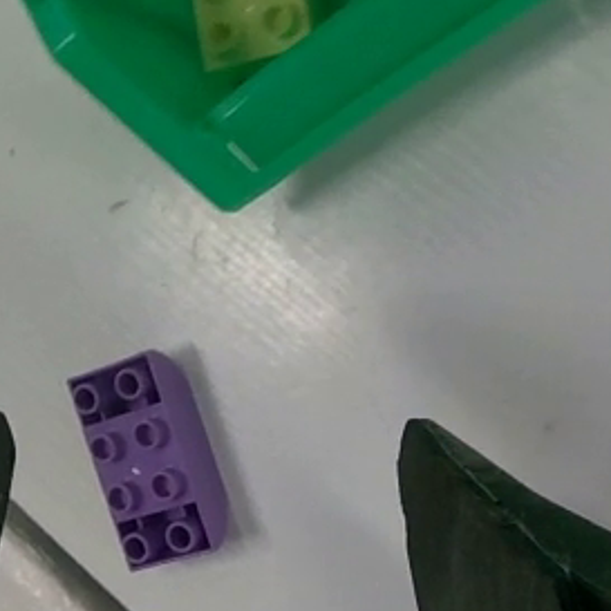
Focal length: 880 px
Query: Given a maximum jaw aperture of 0.016 metres, is the purple lego at (148, 442) too wide to be grasped between the jaws? Yes or no?
Result: yes
Query: Centring the purple lego at (148, 442) horizontally in the frame: does it need to travel right or left?
Result: right
